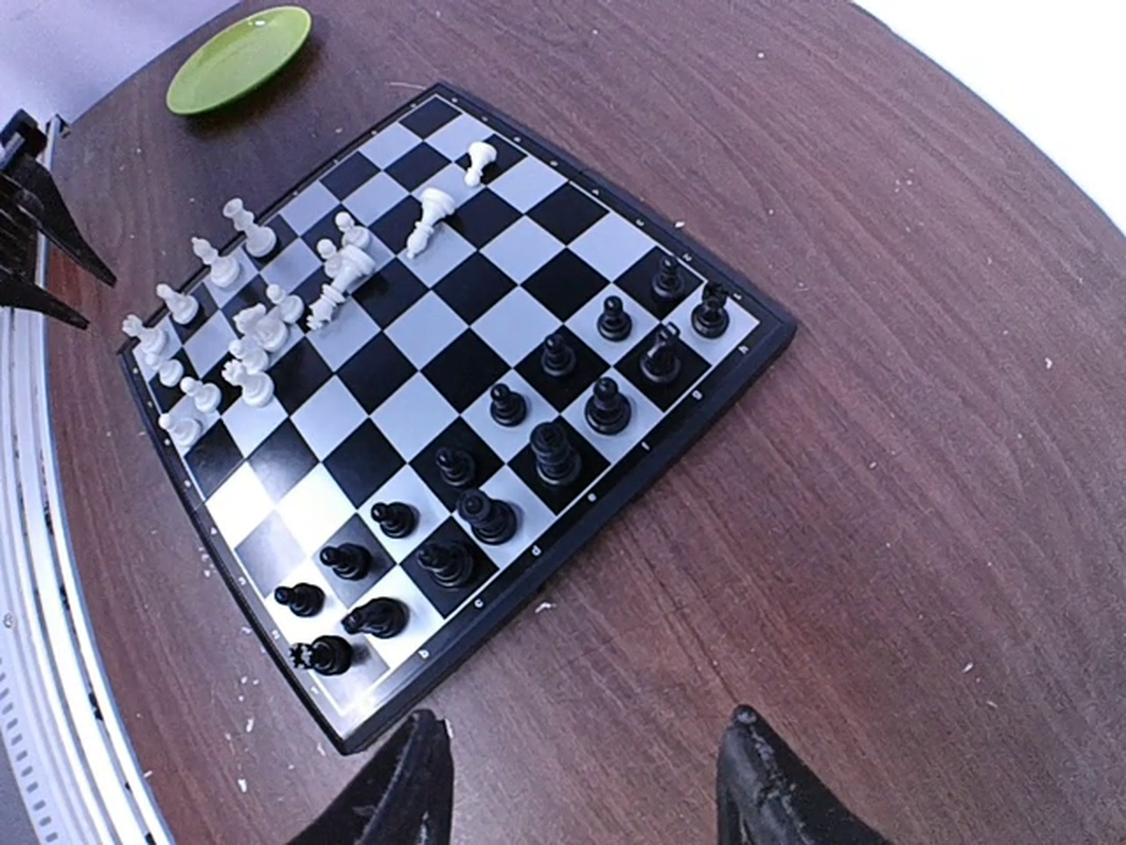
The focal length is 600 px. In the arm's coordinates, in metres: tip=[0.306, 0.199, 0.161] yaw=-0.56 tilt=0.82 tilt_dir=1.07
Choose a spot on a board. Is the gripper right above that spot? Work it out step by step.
Board: at (377, 388)
Where the gripper would land: (607, 692)
Gap right in the picture ≈ -0.103 m
Gap up in the picture ≈ 0.135 m
Picture right, in the arm's axes = (cos(yaw), sin(yaw)) = (cos(-0.56), sin(-0.56)) = (0.847, -0.531)
Picture up, in the arm's axes = (-sin(yaw), cos(yaw)) = (0.531, 0.847)
Move = gap right × picture right + gap up × picture up = -0.103 × (0.847, -0.531) + 0.135 × (0.531, 0.847) = (-0.016, 0.169) m
Target = tip + move = (0.306, 0.199) + (-0.016, 0.169) = (0.290, 0.368) m
Distance to move = √((-0.016)² + 0.169²) = 0.170 m
Lined up (within 0.02 m)? 0.170 ≥ 0.02, so no
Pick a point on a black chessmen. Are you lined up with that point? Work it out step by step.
Black chessmen: at (607, 409)
Where the gripper would land: (607, 692)
Gap right in the picture ≈ 0.004 m
Gap up in the picture ≈ 0.110 m
Picture right, in the arm's axes = (cos(yaw), sin(yaw)) = (cos(-0.56), sin(-0.56)) = (0.847, -0.531)
Picture up, in the arm's axes = (-sin(yaw), cos(yaw)) = (0.531, 0.847)
Move = gap right × picture right + gap up × picture up = 0.004 × (0.847, -0.531) + 0.110 × (0.531, 0.847) = (0.062, 0.091) m
Target = tip + move = (0.306, 0.199) + (0.062, 0.091) = (0.368, 0.290) m
Distance to move = √(0.062² + 0.091²) = 0.110 m
Lined up (within 0.02 m)? 0.110 ≥ 0.02, so no
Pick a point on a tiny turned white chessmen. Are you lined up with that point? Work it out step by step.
Tiny turned white chessmen: at (182, 307)
Where the gripper would land: (607, 692)
Gap right in the picture ≈ -0.238 m
Gap up in the picture ≈ 0.192 m
Picture right, in the arm's axes = (cos(yaw), sin(yaw)) = (cos(-0.56), sin(-0.56)) = (0.847, -0.531)
Picture up, in the arm's axes = (-sin(yaw), cos(yaw)) = (0.531, 0.847)
Move = gap right × picture right + gap up × picture up = -0.238 × (0.847, -0.531) + 0.192 × (0.531, 0.847) = (-0.100, 0.289) m
Target = tip + move = (0.306, 0.199) + (-0.100, 0.289) = (0.206, 0.488) m
Distance to move = √((-0.100)² + 0.289²) = 0.306 m
Lined up (within 0.02 m)? 0.306 ≥ 0.02, so no
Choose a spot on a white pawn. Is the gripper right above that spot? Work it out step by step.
White pawn: at (224, 264)
Where the gripper would land: (607, 692)
Gap right in the picture ≈ -0.214 m
Gap up in the picture ≈ 0.217 m
Picture right, in the arm's axes = (cos(yaw), sin(yaw)) = (cos(-0.56), sin(-0.56)) = (0.847, -0.531)
Picture up, in the arm's axes = (-sin(yaw), cos(yaw)) = (0.531, 0.847)
Move = gap right × picture right + gap up × picture up = -0.214 × (0.847, -0.531) + 0.217 × (0.531, 0.847) = (-0.066, 0.297) m
Target = tip + move = (0.306, 0.199) + (-0.066, 0.297) = (0.240, 0.496) m
Distance to move = √((-0.066)² + 0.297²) = 0.304 m
Lined up (within 0.02 m)? 0.304 ≥ 0.02, so no
